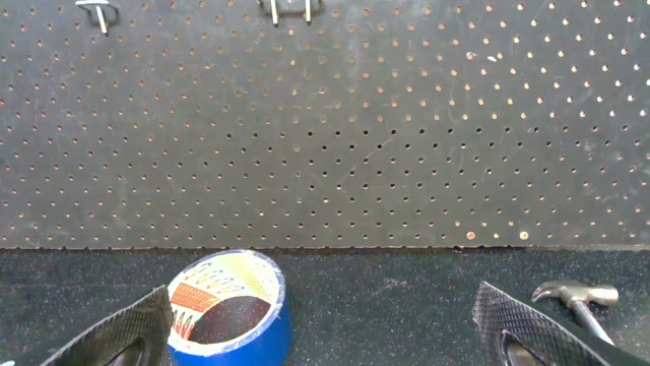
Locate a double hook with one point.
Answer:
(308, 11)

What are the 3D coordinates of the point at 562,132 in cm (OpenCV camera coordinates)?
(20.7, -4.6, 28.6)

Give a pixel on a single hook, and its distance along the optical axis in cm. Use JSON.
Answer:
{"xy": [102, 21], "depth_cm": 28.8}

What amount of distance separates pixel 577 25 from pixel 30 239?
0.55m

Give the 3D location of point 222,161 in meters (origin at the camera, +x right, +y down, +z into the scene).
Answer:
(-0.096, -0.024, 0.317)

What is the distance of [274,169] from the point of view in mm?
316

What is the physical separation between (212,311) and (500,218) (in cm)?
27.3

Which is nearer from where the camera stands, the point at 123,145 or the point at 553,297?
the point at 553,297

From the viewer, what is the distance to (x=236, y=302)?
11.07 inches

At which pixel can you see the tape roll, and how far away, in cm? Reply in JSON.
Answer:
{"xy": [229, 306], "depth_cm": 27.8}

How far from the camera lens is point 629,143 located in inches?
11.23

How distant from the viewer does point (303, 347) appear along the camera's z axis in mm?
248

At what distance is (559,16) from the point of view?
0.846 ft

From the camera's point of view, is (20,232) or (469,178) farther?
(20,232)

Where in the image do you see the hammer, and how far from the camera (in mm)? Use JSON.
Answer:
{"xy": [579, 298], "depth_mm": 259}

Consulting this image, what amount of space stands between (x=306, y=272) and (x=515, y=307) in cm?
24.6

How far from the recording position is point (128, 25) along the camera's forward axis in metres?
0.29

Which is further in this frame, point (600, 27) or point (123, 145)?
point (123, 145)

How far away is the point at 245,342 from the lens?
0.651 ft

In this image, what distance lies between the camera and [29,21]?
0.968ft

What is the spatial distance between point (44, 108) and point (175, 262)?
192mm
